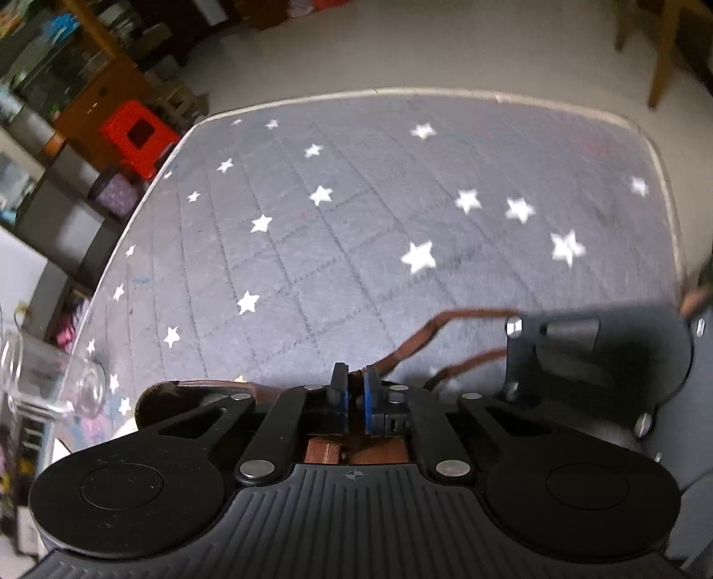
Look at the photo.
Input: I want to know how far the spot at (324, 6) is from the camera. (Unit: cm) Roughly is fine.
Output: 237 centimetres.
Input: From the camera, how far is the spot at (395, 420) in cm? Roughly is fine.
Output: 10 centimetres.
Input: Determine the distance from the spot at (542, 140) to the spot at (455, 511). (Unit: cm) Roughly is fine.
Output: 33 centimetres.
